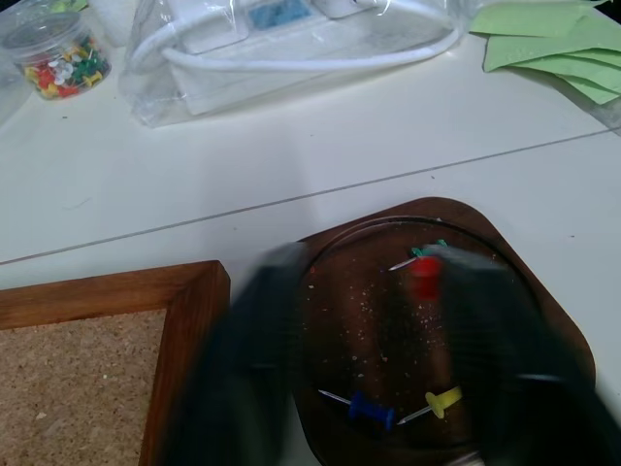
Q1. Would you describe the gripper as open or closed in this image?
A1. The gripper appears to be open, as there is a visible gap between its two fingers.

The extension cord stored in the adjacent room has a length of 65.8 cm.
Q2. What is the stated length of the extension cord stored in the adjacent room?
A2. The stated length of the extension cord is 65.8 cm.

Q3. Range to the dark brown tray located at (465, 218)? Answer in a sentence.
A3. The dark brown tray located at (465, 218) sits 165 mm from the camera.

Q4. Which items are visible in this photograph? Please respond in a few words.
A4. Pushpins, dark wooden tray, cork board, clear container, plastic bag with white cable, green paper pieces.

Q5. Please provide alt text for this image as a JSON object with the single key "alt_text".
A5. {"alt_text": "A gripper's blurred dark fingers above a dark wooden tray of pushpins on a white surface, beside a framed cork board."}

